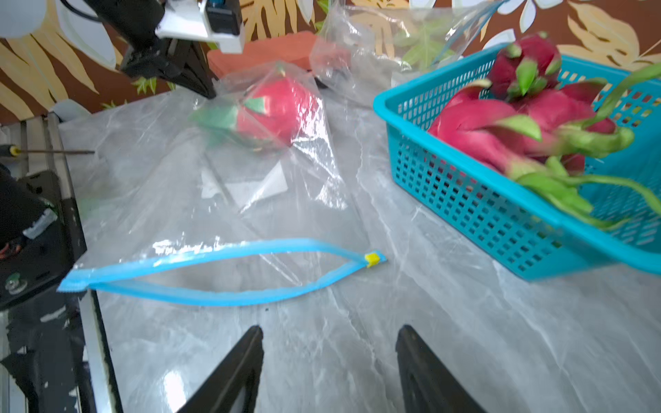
[INFO] left/right shift for the dragon fruit at (524, 72) (centimetres; positive means right): +22
[INFO] the dragon fruit at (524, 72) forward offset from the jaw tips along the gripper's axis (centimetres): 24
[INFO] Cam view up-or-down from the gripper axis for the dragon fruit at (524, 72): up
